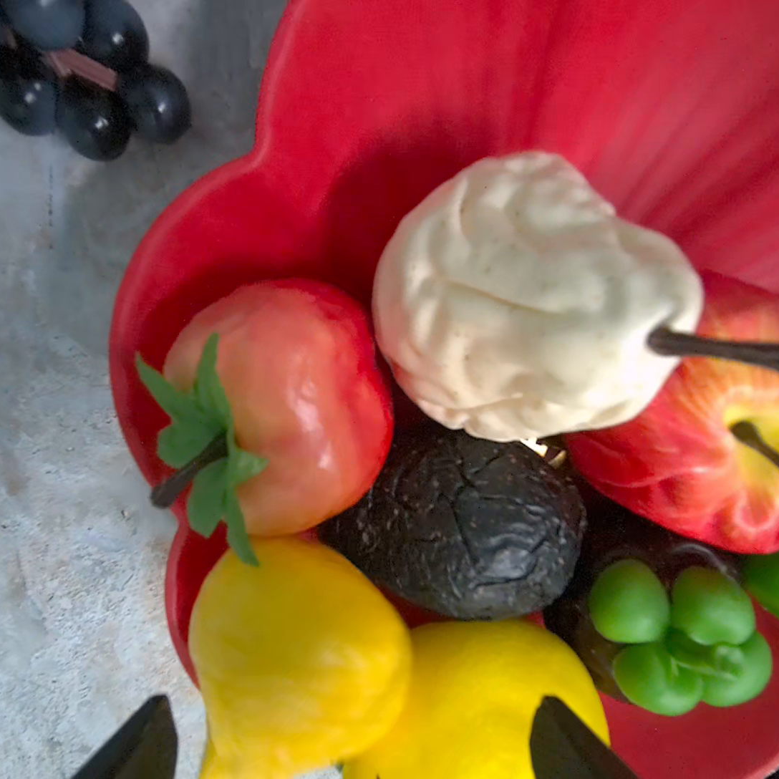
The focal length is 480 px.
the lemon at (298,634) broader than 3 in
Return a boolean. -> False
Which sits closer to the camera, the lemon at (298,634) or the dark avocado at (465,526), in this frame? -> lemon
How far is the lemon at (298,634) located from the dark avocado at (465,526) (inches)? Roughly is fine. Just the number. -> 2
